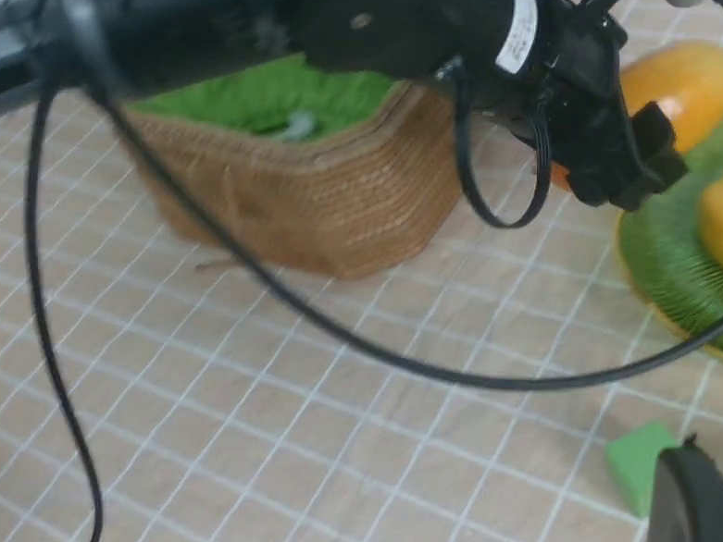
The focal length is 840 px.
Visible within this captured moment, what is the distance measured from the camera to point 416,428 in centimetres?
54.8

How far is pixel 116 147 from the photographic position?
895 mm

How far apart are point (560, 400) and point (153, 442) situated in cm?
29.1

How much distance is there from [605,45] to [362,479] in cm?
29.9

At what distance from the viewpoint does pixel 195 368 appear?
25.45 inches

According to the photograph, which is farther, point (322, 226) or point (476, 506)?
point (322, 226)

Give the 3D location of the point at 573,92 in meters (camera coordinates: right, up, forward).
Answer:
(0.097, 0.082, 0.386)

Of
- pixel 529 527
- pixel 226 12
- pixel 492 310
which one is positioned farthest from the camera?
pixel 492 310

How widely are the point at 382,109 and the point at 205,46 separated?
0.266 m

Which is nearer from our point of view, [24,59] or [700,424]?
[24,59]

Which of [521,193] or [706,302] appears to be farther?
[521,193]

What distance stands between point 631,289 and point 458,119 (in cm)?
25.1

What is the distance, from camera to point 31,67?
322mm

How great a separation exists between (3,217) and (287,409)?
1.441ft

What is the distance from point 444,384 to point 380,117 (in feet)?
0.606

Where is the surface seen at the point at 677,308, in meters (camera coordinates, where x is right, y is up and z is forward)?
(0.203, -0.024, 0.533)

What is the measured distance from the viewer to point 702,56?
483 mm

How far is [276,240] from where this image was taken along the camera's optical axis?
0.665 m

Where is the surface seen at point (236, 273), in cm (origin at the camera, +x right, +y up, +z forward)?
(-10.4, -0.2, 70.6)

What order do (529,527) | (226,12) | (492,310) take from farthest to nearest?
(492,310), (529,527), (226,12)

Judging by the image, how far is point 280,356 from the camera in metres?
0.627

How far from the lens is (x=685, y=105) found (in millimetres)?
472

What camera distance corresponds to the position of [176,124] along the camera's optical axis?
2.115ft
